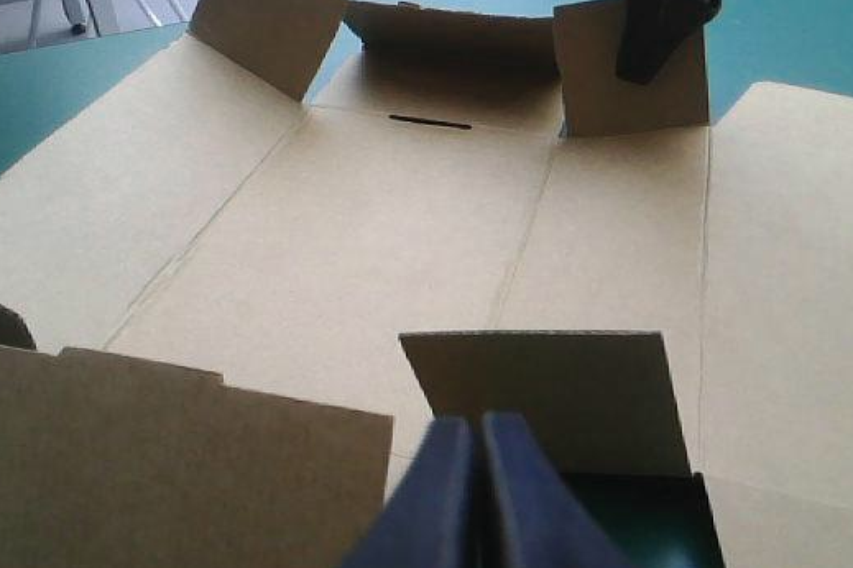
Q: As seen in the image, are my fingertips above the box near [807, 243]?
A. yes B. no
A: B
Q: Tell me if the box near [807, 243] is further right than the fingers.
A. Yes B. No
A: A
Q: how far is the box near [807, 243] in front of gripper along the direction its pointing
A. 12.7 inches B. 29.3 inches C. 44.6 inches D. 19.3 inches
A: A
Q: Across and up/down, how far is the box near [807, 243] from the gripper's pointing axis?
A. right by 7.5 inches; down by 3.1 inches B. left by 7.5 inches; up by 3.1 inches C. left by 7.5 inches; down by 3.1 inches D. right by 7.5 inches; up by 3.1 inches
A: A
